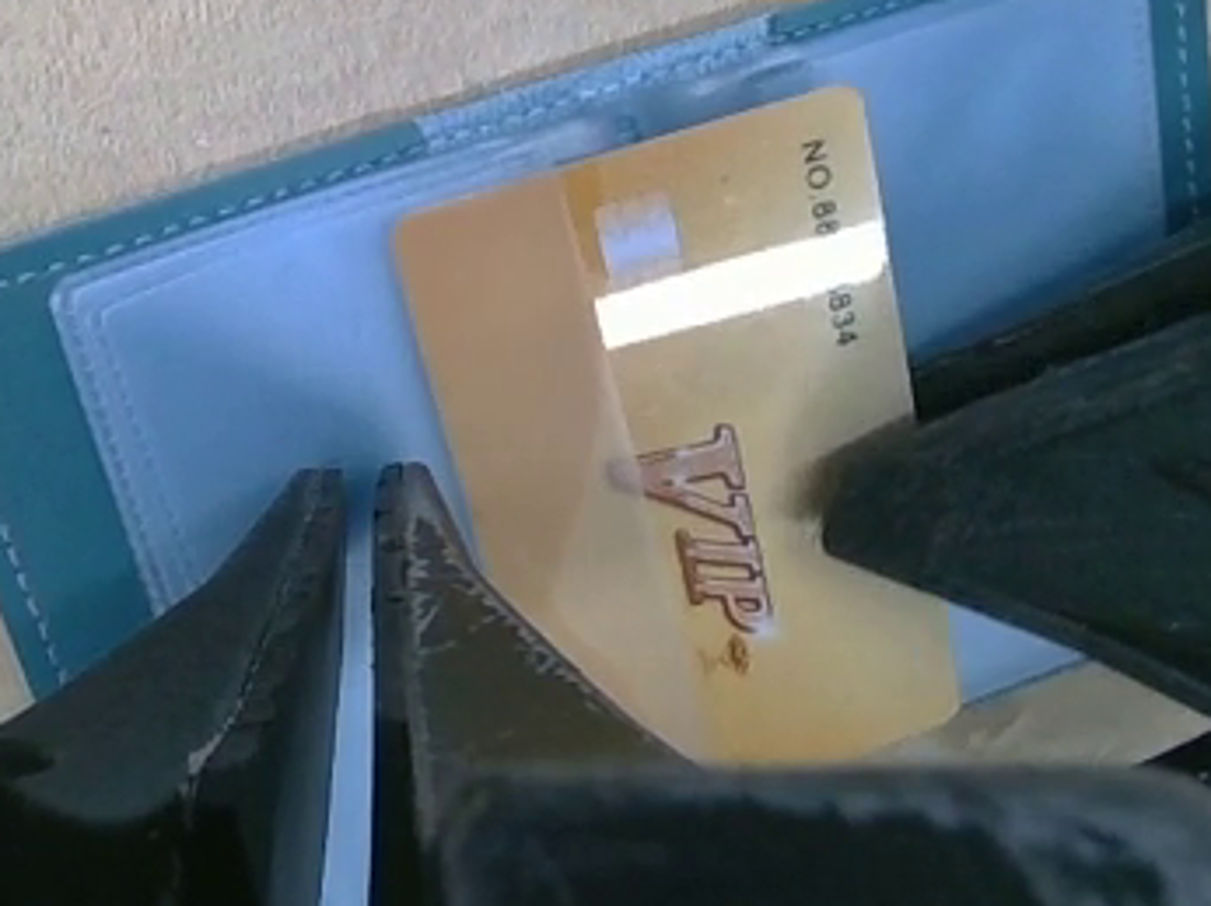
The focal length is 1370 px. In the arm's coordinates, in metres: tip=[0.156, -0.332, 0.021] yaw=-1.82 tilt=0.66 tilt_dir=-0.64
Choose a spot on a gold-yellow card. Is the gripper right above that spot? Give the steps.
Gold-yellow card: at (652, 323)
Where the gripper would land: (338, 464)
Gap right in the image ≈ 0.033 m
Gap up in the image ≈ 0.018 m
Image right, in the arm's axes = (cos(yaw), sin(yaw)) = (cos(-1.82), sin(-1.82)) = (-0.247, -0.969)
Image up, in the arm's axes = (-sin(yaw), cos(yaw)) = (0.969, -0.247)
Move = gap right * image right + gap up * image up = 0.033 * (-0.247, -0.969) + 0.018 * (0.969, -0.247) = (0.009, -0.036) m
New position = tip + move = (0.156, -0.332) + (0.009, -0.036) = (0.165, -0.368) m
Length of the move = sqrt(0.009^2 + (-0.036)^2) = 0.037 m
Lined up (within 0.02 m)? 0.037 >= 0.02, so no
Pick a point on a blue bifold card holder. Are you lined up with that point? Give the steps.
Blue bifold card holder: at (131, 369)
Where the gripper would land: (338, 464)
Gap right in the image ≈ -0.024 m
Gap up in the image ≈ 0.016 m
Image right, in the arm's axes = (cos(yaw), sin(yaw)) = (cos(-1.82), sin(-1.82)) = (-0.247, -0.969)
Image up, in the arm's axes = (-sin(yaw), cos(yaw)) = (0.969, -0.247)
Move = gap right * image right + gap up * image up = -0.024 * (-0.247, -0.969) + 0.016 * (0.969, -0.247) = (0.021, 0.019) m
New position = tip + move = (0.156, -0.332) + (0.021, 0.019) = (0.177, -0.313) m
Length of the move = sqrt(0.021^2 + 0.019^2) = 0.028 m
Lined up (within 0.02 m)? 0.028 >= 0.02, so no
